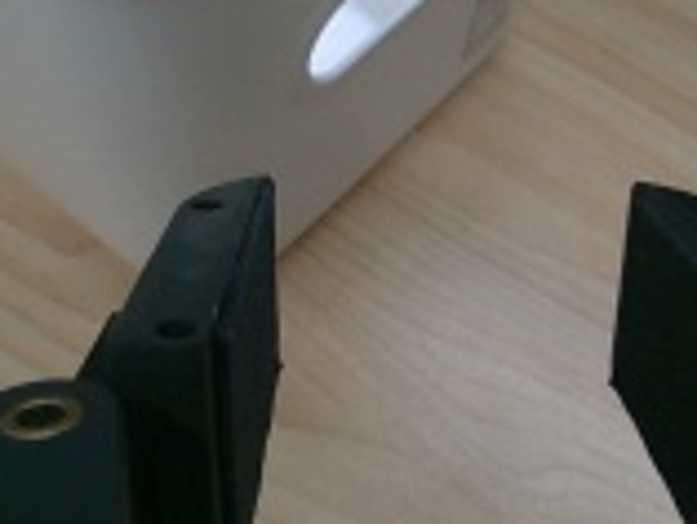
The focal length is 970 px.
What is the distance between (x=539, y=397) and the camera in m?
0.287

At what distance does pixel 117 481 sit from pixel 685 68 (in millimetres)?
321

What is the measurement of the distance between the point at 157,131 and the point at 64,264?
11.1 cm

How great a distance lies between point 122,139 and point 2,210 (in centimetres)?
11.7

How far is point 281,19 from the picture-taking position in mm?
191

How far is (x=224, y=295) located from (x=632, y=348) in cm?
4.6

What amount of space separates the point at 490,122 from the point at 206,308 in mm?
261

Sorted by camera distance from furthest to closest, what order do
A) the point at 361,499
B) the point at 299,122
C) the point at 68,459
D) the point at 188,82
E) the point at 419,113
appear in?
the point at 419,113 → the point at 361,499 → the point at 299,122 → the point at 188,82 → the point at 68,459

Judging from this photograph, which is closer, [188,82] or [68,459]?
[68,459]

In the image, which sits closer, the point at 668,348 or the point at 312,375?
the point at 668,348

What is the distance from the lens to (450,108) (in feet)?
1.089

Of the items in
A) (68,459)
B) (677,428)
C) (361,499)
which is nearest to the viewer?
(68,459)

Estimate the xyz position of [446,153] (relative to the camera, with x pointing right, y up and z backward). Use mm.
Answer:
(33, 37, -324)

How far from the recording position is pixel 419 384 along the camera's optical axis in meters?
0.288

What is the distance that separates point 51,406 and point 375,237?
0.238m

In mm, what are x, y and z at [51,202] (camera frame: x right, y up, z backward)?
(-95, 19, -311)

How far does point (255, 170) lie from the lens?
0.233 meters

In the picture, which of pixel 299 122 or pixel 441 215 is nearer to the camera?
pixel 299 122

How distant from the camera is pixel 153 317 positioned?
8.0cm

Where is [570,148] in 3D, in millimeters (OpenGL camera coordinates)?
(76, 39, -326)

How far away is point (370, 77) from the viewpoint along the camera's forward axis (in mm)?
250

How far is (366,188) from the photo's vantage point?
0.316 metres

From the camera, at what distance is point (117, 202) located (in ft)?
0.796
